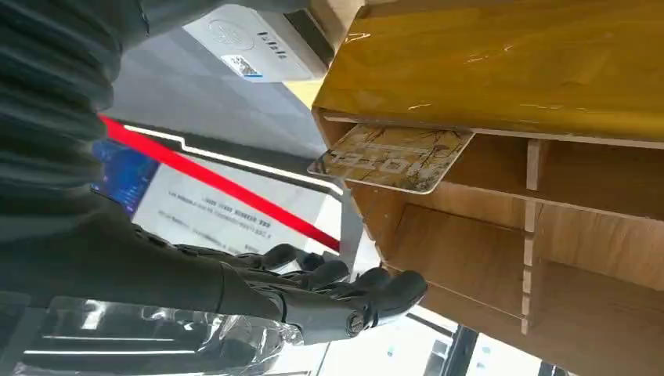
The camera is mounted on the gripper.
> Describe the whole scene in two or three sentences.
A black robotic hand reaches in from the left, near a wooden shelf unit with several compartments. A thin, flat patterned card sticks out of the shelf unit, whose side is covered in a shiny amber-brown material. Behind the hand are a white box-shaped device, a red strip and a printed panel, with a bright area at the bottom.
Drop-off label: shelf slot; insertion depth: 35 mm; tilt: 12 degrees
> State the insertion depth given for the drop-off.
35 mm
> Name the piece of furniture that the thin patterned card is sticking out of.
A wooden shelf unit
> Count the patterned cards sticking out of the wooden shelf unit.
There is one patterned card sticking out of the shelf unit.
> Please report the distance between the lens and the card at [392, 157]. Tell me briefly.
12.6 cm.
> The spot at pixel [647, 279] and the spot at pixel [235, 221]: how much farther off is the second one? Tell me briefly.
340.3 cm behind.
> camera to the spot at pixel [481, 108] distance pls
Tell me briefly.
About 12.2 cm from the camera.
